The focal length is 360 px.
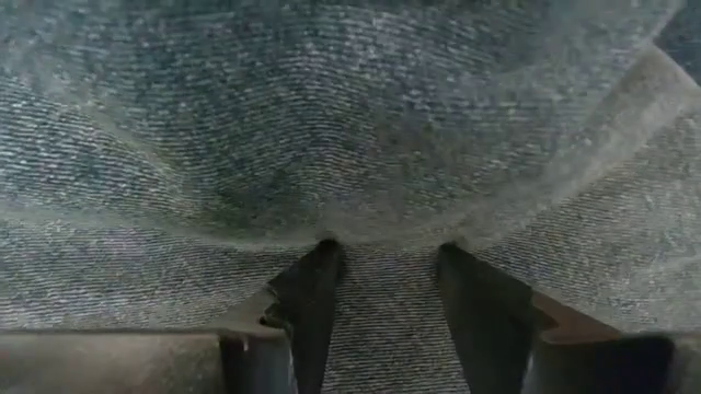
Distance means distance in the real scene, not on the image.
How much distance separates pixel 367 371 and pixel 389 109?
0.252 feet

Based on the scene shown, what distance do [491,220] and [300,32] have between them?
7.6cm

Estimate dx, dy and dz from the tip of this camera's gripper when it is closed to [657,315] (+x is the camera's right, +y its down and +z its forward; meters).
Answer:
(0.086, 0.019, 0.003)

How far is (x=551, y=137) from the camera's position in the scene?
0.099 meters

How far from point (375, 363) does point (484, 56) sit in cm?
9.2

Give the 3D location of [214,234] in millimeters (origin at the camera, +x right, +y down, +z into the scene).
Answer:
(-41, 10, 101)

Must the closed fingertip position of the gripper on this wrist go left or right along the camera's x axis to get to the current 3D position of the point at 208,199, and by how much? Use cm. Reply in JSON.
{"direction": "left", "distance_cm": 5.1}

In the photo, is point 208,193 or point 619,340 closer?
point 619,340

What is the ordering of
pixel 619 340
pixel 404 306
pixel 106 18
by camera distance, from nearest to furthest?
1. pixel 619 340
2. pixel 106 18
3. pixel 404 306

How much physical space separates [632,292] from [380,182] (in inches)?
3.50

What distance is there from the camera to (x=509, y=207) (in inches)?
4.26

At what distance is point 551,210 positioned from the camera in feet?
0.365

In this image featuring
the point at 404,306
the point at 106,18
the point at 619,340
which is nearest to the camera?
the point at 619,340

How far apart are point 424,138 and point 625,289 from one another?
3.25 inches

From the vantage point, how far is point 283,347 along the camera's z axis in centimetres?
5.2

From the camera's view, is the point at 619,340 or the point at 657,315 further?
the point at 657,315

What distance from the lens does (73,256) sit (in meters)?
0.095

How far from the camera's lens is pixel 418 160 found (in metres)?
0.097

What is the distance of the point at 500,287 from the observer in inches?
2.94

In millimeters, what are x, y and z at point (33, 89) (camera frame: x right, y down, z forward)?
(-78, -27, 85)

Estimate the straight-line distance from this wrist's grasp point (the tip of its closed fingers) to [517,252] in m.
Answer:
0.040

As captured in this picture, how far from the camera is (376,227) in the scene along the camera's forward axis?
4.13 inches

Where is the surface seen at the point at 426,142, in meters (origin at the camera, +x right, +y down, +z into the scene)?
(0.019, -0.015, 0.095)

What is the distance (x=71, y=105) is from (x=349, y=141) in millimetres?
70

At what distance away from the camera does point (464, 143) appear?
9.6cm

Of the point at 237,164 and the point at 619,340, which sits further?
the point at 237,164

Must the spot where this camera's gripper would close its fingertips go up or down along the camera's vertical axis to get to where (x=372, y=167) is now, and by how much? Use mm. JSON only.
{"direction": "up", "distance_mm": 27}
